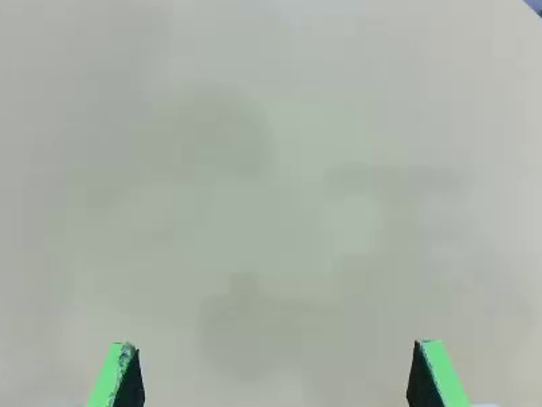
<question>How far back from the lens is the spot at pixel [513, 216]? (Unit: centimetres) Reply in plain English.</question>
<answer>Seen from the camera, the spot at pixel [513, 216] lies at a depth of 28.7 cm.</answer>
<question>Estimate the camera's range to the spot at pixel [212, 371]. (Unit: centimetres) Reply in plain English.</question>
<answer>The z-distance from the camera to the spot at pixel [212, 371] is 24.2 cm.</answer>
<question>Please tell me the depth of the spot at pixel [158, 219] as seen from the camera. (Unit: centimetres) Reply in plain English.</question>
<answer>The z-distance from the camera to the spot at pixel [158, 219] is 24.9 cm.</answer>
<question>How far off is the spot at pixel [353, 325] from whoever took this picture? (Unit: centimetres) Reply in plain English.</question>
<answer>In this image, the depth of the spot at pixel [353, 325] is roughly 25.9 cm.</answer>
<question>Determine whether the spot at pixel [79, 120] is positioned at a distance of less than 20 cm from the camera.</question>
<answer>no</answer>
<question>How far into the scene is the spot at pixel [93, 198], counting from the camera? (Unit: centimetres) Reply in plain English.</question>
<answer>The range from the camera to the spot at pixel [93, 198] is 24.4 cm.</answer>
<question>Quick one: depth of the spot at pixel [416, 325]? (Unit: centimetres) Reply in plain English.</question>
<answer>Along the camera's viewing axis, the spot at pixel [416, 325] is 26.5 cm out.</answer>
